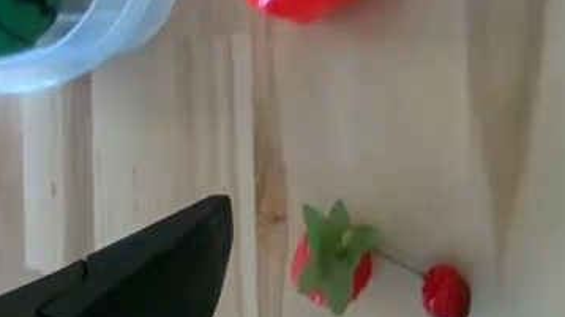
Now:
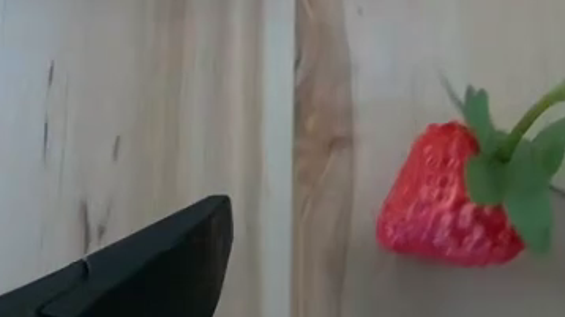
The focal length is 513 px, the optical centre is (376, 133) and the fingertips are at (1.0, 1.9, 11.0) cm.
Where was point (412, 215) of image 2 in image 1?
[298, 284]
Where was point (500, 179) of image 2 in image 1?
[328, 272]
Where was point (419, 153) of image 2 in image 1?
[301, 242]
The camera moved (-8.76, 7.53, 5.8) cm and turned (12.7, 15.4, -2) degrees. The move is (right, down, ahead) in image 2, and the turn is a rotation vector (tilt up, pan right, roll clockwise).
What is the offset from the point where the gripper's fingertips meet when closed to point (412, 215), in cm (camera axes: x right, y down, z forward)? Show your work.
Match in image 1: (298, 284)
Lens distortion: small
With the camera's turn undone = (298, 284) rotated by (-12.7, -15.4, 2) degrees = (121, 434)
Shift in x = 121 - 412 = -291 px
Pixels from centre = 121 - 376 = -255 px
Depth = (focal length * move right - pixels from centre * move ahead) / shift = (513 * (-8.76) - (-255) * 5.8) / (-291) = (-4493.88 - (-1479)) / (-291) = -3014.88 / (-291) = 10.4 cm
Right of the camera = (x - centre x) * depth / focal length = (412 - 376) * 10.4 / 513 = 0.7 cm
Down from the camera = (y - centre y) * depth / focal length = (215 - 133) * 10.4 / 513 = 1.7 cm
Offset = (right, down, depth) - fingertips = (0.7, 1.7, 10.4) - (1.0, 1.9, 11.0) = (-0.3, -0.2, -0.6) cm
If I closed now, would that point be between the fingertips? yes
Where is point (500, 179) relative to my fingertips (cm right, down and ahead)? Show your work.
Match in image 1: (328, 272)
Lens distortion: small
With the camera's turn undone = (328, 272) rotated by (-12.7, -15.4, 2) degrees = (161, 415)
Shift in x = 161 - 500 = -339 px
Pixels from centre = 161 - 376 = -215 px
Depth = (focal length * move right - pixels from centre * move ahead) / shift = (513 * (-8.76) - (-215) * 5.8) / (-339) = (-4493.88 - (-1247)) / (-339) = -3246.88 / (-339) = 9.6 cm
Right of the camera = (x - centre x) * depth / focal length = (500 - 376) * 9.6 / 513 = 2.3 cm
Down from the camera = (y - centre y) * depth / focal length = (179 - 133) * 9.6 / 513 = 0.9 cm
Offset = (right, down, depth) - fingertips = (2.3, 0.9, 9.6) - (1.0, 1.9, 11.0) = (1.3, -1.0, -1.4) cm
If I closed now, would that point be between the fingertips? maybe
